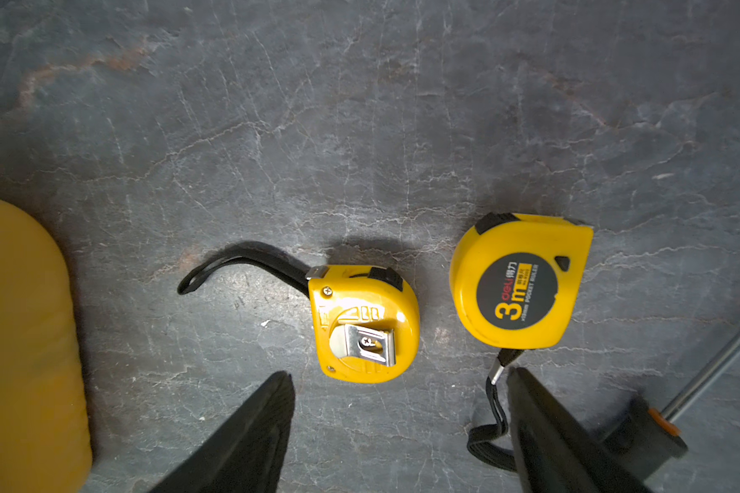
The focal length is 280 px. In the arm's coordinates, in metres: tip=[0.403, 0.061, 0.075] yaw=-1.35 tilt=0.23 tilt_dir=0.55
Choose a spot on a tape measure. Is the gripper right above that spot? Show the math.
Tape measure: pixel (365, 311)
Going straight down, the gripper lands at: (407, 322)
Gap right in the image ≈ -0.020 m
Gap up in the image ≈ 0.004 m
Image right, in the arm's axes = (cos(yaw), sin(yaw)) = (cos(-1.35), sin(-1.35)) = (0.219, -0.976)
Image up, in the arm's axes = (-sin(yaw), cos(yaw)) = (0.976, 0.219)
Move = gap right * image right + gap up * image up = -0.020 * (0.219, -0.976) + 0.004 * (0.976, 0.219) = (0.000, 0.020) m
Target = tip + move = (0.403, 0.061) + (0.000, 0.020) = (0.403, 0.081) m
Distance to move = sqrt(0.000^2 + 0.020^2) = 0.02000 m
Lined up (within 0.02 m)? 0.02000 >= 0.02, so no
